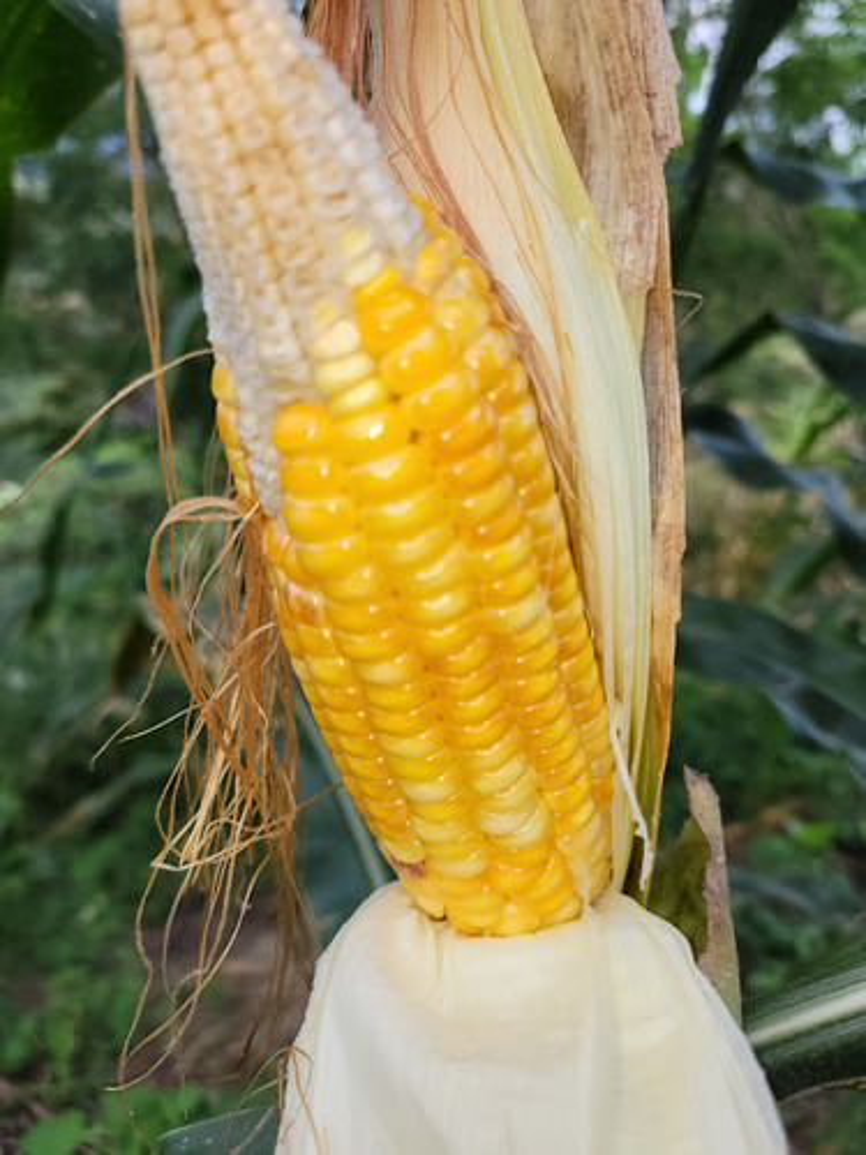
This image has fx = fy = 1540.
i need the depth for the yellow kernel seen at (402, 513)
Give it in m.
0.213m
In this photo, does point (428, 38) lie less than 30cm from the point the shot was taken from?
yes
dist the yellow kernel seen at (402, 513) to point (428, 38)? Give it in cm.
7.3cm
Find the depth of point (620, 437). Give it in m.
0.237m
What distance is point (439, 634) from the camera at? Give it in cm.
22.0cm
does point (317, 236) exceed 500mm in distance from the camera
no
